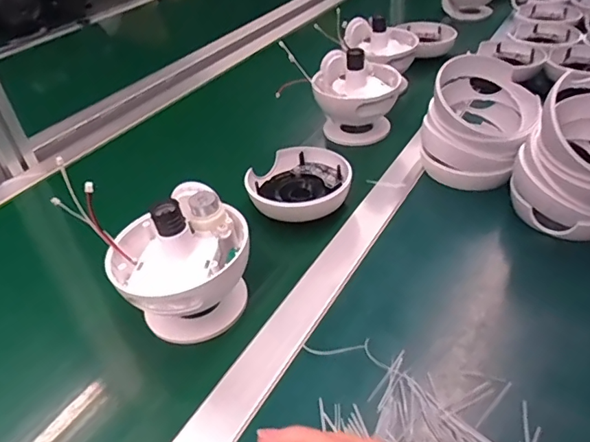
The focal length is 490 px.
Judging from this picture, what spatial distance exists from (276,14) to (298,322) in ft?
4.20

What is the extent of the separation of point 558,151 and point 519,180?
66 millimetres

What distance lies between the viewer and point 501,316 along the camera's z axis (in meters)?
0.42

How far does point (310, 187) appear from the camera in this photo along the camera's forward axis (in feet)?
1.89

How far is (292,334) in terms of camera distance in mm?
446

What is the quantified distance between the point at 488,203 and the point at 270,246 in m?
0.26

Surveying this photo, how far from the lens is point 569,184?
0.45 metres

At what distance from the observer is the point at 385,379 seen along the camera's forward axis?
37.6 centimetres

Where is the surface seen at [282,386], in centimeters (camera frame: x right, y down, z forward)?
(-0.9, 12.8, 38.1)

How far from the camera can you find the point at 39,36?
1.21m

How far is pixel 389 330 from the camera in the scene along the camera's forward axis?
0.41m

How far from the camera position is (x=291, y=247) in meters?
0.58

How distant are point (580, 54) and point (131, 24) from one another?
1.75m

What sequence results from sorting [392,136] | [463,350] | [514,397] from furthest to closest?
[392,136]
[463,350]
[514,397]

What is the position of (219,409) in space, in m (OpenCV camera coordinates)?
(-0.066, 0.165, 0.434)

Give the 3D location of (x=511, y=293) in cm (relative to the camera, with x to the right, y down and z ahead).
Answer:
(19.5, 6.5, 43.8)

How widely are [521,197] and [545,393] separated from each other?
0.21 m

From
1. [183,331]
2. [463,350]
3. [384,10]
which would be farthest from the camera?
[384,10]

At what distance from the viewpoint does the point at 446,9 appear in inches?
43.44

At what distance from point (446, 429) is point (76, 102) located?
132.0 cm

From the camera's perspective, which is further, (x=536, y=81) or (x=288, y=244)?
(x=536, y=81)

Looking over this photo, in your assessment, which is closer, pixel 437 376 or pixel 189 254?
pixel 437 376

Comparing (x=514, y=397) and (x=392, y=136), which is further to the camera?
(x=392, y=136)
